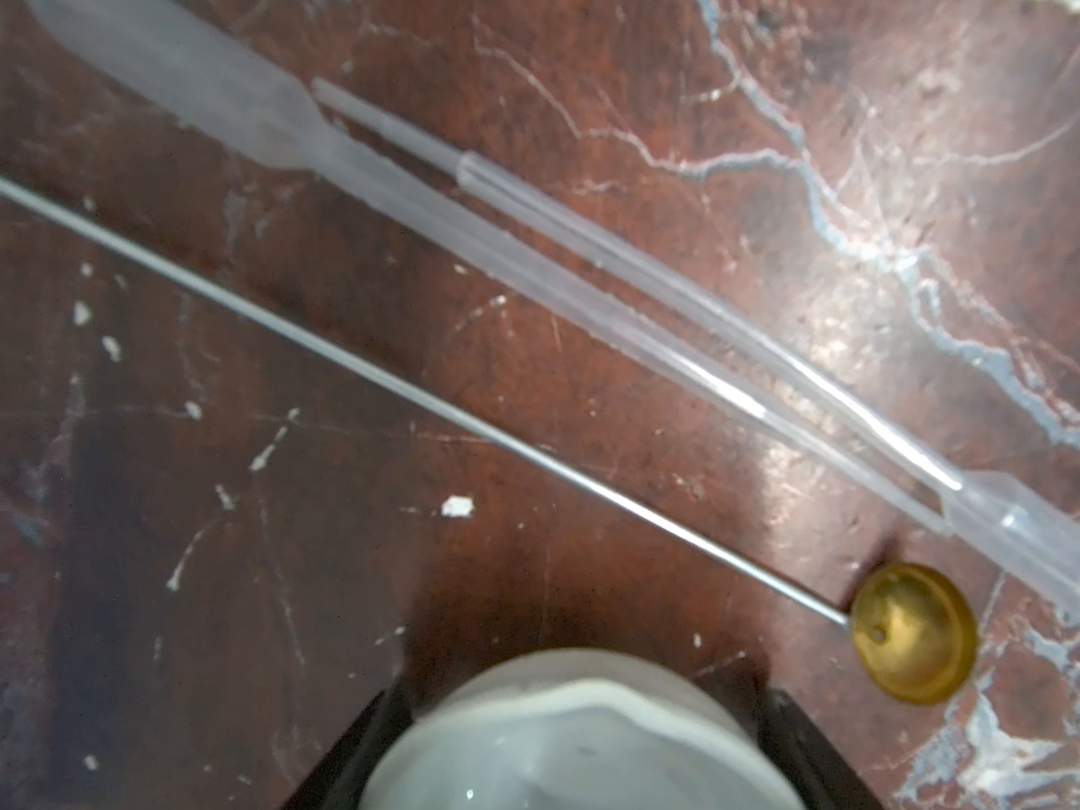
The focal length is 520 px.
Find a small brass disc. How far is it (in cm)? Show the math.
Position in the image: (914, 633)
Opposite edges: (860, 658), (969, 604)
Span in the image = √((969 − 860)² + (658 − 604)²) = 122 px
Actual span ≈ 1.9 cm
Depth = focal length × actual span ÷ span in the image = 520 × 1.9 ÷ 122 = 8.1 cm
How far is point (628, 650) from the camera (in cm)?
9.5
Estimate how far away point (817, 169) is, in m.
0.072
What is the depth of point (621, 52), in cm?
6.9
